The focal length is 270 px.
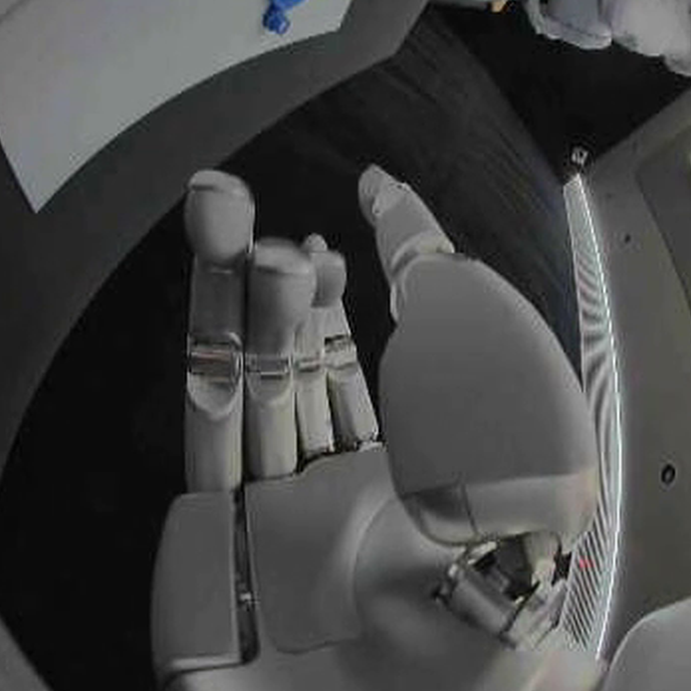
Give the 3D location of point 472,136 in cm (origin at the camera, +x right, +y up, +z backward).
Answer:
(75.0, 99.1, -126.9)

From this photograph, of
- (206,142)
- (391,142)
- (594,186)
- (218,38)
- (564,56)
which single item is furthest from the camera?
(594,186)

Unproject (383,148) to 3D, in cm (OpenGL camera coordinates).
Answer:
(13.8, 61.9, -92.5)

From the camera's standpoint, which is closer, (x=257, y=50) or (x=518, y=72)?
(x=257, y=50)

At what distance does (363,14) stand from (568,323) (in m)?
1.676

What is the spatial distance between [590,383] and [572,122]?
6.945 ft

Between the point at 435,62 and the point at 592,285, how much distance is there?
5.571 ft

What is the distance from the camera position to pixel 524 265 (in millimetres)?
1168

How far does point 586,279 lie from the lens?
138.4cm

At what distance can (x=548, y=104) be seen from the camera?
5.307 feet

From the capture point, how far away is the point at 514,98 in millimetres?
1789

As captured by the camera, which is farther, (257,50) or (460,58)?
(460,58)

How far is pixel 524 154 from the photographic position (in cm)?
160.4

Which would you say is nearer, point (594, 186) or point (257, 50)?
point (257, 50)

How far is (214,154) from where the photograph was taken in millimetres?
277

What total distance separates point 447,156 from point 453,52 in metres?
1.356

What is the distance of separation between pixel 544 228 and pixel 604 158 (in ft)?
4.728

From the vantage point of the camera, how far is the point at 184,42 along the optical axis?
0.410ft

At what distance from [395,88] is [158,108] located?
4.295 feet

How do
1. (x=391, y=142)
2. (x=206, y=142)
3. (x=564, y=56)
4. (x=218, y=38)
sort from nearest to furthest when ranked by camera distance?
(x=218, y=38), (x=206, y=142), (x=391, y=142), (x=564, y=56)

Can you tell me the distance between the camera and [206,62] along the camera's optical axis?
15.7 cm

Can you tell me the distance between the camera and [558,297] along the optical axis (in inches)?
50.00

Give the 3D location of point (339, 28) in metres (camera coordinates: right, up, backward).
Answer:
(-0.022, 0.367, -0.280)
